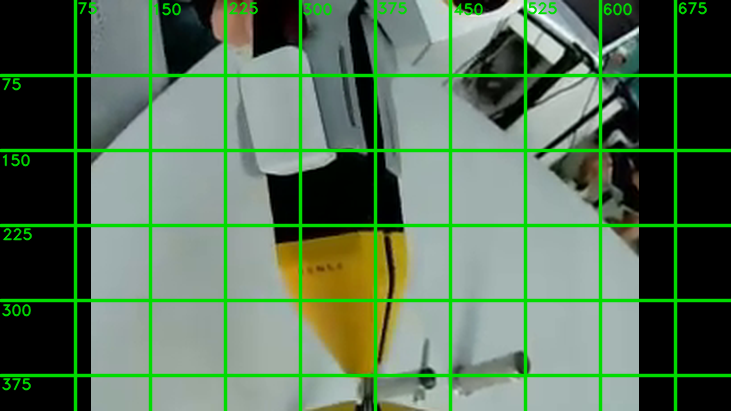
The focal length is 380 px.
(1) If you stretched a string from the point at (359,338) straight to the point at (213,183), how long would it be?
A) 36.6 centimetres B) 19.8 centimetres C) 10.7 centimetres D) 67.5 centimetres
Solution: B
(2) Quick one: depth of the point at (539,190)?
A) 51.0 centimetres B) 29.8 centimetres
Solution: A
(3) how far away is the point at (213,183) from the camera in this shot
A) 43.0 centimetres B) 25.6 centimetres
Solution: B
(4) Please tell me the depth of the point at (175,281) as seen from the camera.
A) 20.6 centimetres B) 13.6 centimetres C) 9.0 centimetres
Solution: A
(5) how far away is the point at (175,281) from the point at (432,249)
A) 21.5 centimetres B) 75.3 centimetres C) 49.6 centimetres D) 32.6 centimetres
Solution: A
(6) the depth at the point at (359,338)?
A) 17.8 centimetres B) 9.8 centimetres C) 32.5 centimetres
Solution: B
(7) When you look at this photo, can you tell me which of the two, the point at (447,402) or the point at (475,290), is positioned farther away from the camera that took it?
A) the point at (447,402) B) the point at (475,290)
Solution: B
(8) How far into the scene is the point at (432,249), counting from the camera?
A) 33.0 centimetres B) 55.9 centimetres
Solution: A
